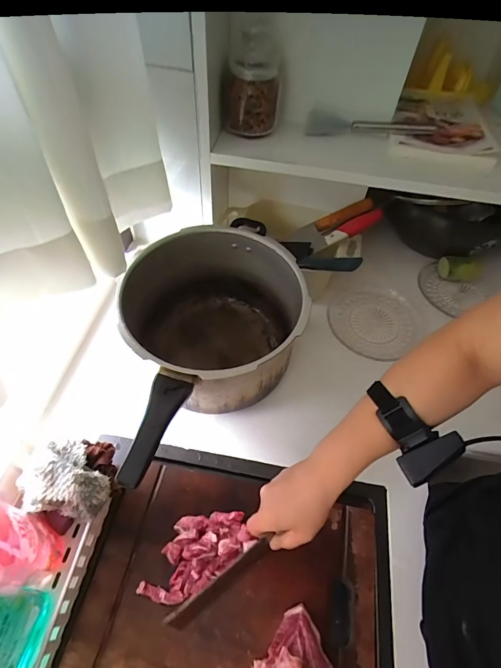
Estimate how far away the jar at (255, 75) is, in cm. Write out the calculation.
Endpoints: (257, 14), (248, 137)
Actual span ≈ 19.8 cm
Apparent span = √((257 − 248)² + (137 − 14)²) = 123 px
Focal length ≈ 360 px
Depth = focal length × actual span ÷ apparent span = 360 × 19.8 ÷ 123 = 58.0 cm
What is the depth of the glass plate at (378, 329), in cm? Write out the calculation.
Endpoints: (328, 324), (419, 324)
Actual span ≈ 19.0 cm
Apparent span = 419 − 328 = 91 px
Depth = focal length × actual span ÷ apparent span = 360 × 19.0 ÷ 91 = 75.2 cm
